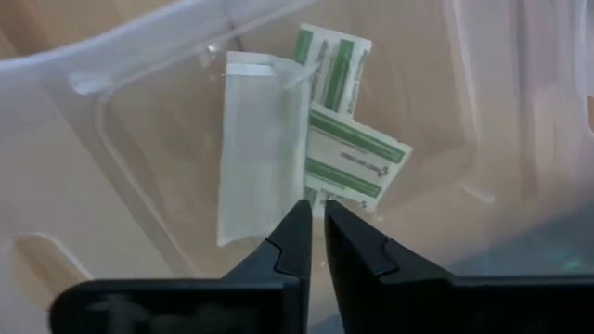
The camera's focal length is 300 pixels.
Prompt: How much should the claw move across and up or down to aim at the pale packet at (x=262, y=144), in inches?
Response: The move is 1.0 inches left and 0.7 inches up.

